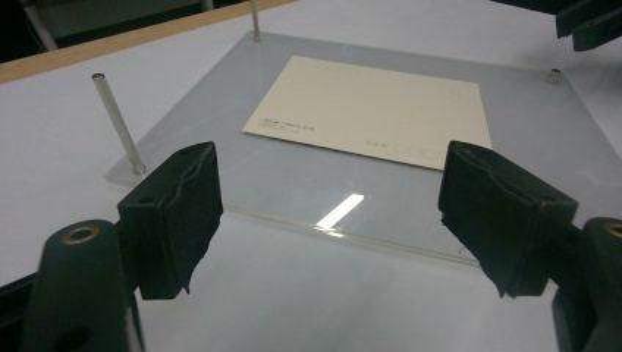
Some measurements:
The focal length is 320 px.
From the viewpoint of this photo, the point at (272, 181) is 20.5 centimeters away.
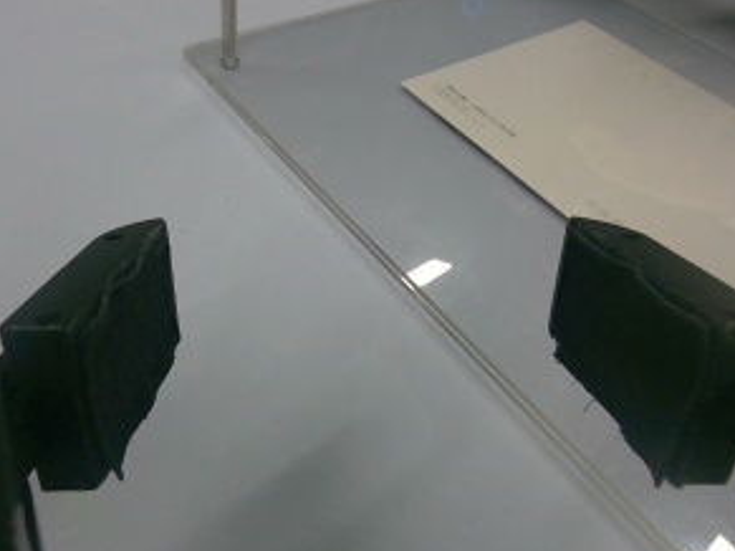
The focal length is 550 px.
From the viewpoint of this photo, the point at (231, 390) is 14.0 centimeters away.
